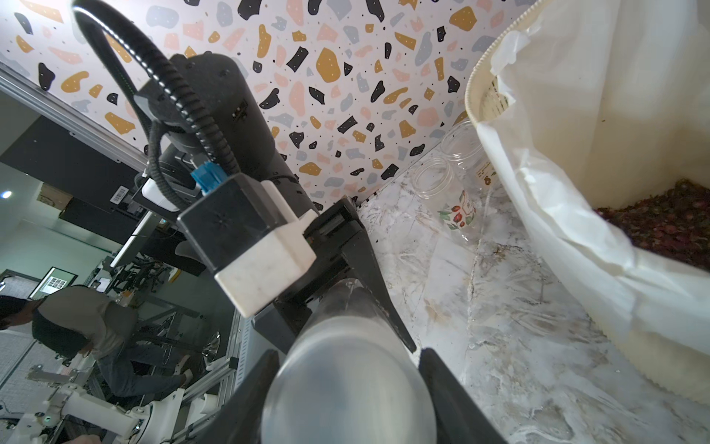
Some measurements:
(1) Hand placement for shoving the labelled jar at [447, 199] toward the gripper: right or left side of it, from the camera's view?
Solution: right
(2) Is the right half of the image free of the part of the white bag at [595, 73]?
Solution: no
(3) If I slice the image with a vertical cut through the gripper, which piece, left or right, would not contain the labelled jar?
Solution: left
